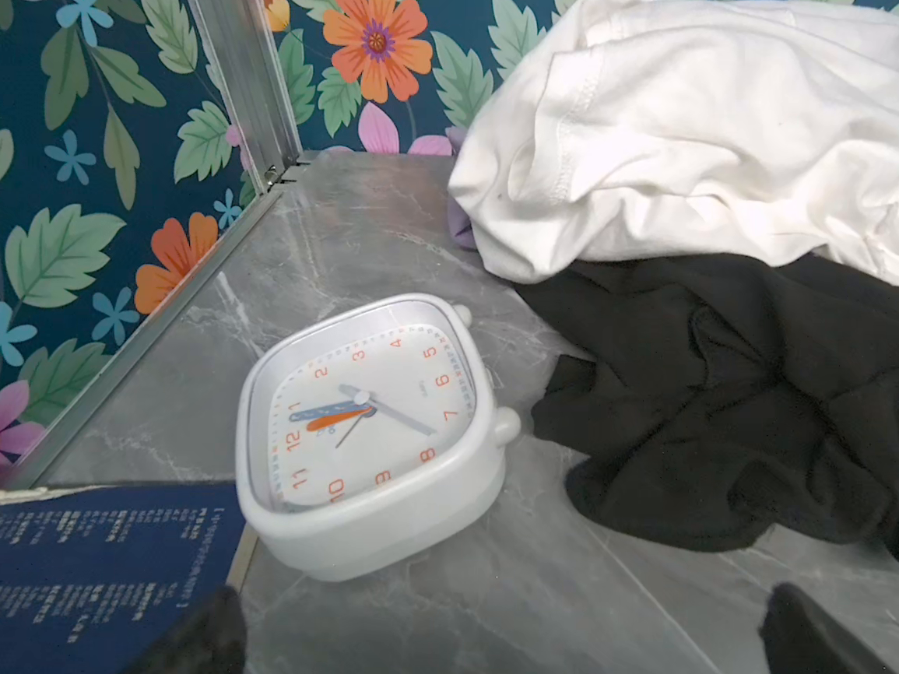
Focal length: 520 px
If an object at the centre and the white garment seen at (759, 128) were listed from right to left, would the white garment seen at (759, 128) be listed before or after the centre object? before
To bring the white clock and the gripper together by moving only the gripper, which way should it go in the camera view: right or left? left
Would the white garment seen at (759, 128) have to move leftward in the picture to reach its centre? yes
To measure how far the white clock is from the gripper, holding the tape's zero end at the gripper, which way would the tape run as seen from the camera, right or left? left
